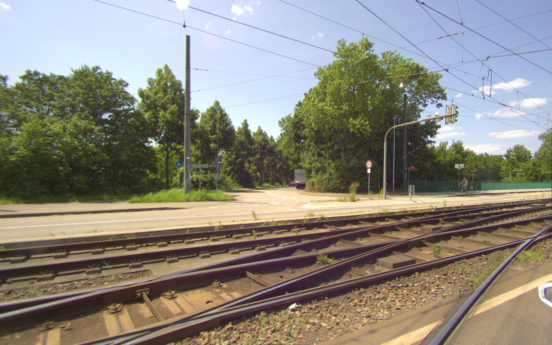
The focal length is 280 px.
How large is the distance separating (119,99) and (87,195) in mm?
9400

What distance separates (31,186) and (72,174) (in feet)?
7.02

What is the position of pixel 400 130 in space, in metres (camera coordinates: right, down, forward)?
(16.03, -5.47, 36.96)

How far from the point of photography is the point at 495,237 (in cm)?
773

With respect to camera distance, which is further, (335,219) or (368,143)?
(368,143)

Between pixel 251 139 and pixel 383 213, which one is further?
pixel 251 139

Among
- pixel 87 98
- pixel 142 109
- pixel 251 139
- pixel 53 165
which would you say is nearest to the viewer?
pixel 53 165

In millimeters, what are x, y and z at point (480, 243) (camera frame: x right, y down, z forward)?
(5058, 1647, 7087)

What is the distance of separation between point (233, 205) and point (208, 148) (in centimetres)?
2466

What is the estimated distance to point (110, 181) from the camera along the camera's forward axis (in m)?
23.7

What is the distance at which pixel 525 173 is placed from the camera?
6447cm

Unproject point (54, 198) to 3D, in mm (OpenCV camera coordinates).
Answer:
(-13435, 1374, 17000)

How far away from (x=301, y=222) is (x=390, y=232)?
9.19 feet

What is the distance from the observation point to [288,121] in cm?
4713

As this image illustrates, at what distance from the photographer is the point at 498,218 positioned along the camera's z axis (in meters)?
11.3

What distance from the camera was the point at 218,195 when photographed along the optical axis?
20785 mm

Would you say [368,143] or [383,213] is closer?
[383,213]

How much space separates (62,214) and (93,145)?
9213 millimetres

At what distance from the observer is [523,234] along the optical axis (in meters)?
7.14

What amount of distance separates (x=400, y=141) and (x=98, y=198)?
3246 cm

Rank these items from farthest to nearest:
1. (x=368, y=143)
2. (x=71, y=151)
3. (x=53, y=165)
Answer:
(x=368, y=143), (x=71, y=151), (x=53, y=165)

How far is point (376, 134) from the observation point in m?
35.2

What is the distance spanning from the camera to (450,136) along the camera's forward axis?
1588 inches
